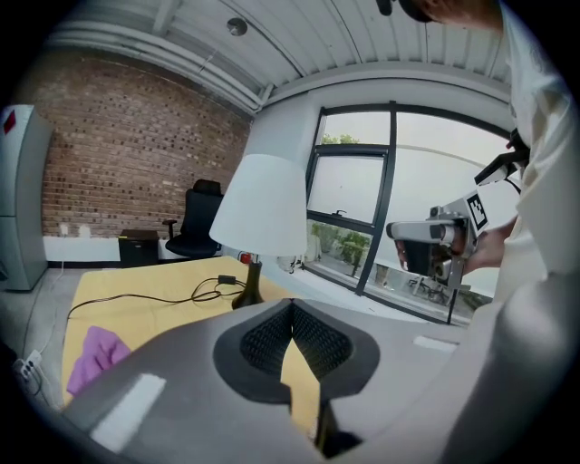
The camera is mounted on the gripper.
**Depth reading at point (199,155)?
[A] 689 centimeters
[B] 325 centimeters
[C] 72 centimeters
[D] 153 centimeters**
D

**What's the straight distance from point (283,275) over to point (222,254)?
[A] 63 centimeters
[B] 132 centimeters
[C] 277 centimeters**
B

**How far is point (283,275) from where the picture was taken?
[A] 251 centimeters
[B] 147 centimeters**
B

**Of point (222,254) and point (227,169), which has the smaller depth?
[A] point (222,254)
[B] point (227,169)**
B

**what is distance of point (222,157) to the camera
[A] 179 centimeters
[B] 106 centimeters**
A

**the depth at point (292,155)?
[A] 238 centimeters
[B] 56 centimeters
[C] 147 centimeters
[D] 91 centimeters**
C

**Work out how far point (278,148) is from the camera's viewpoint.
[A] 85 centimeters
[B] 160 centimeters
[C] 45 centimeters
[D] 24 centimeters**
B

